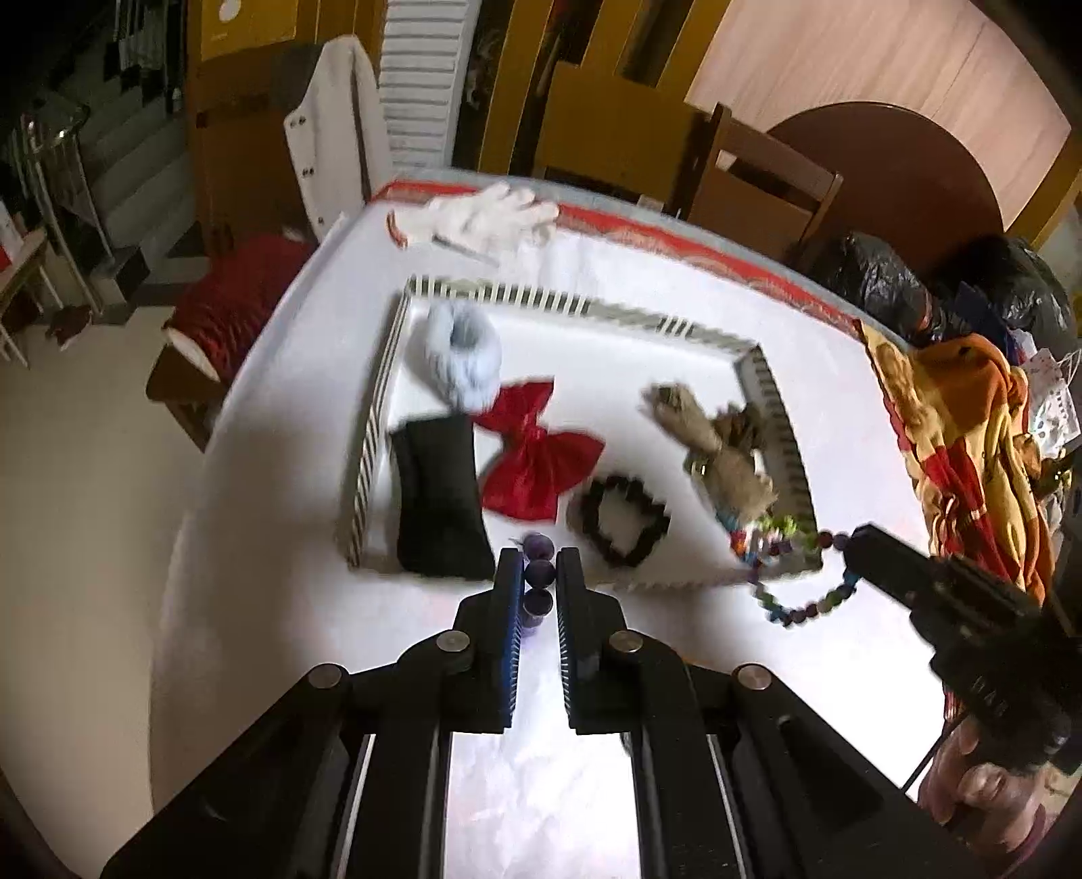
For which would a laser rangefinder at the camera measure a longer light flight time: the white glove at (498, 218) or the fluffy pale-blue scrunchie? the white glove
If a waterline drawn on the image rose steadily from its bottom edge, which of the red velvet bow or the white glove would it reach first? the red velvet bow
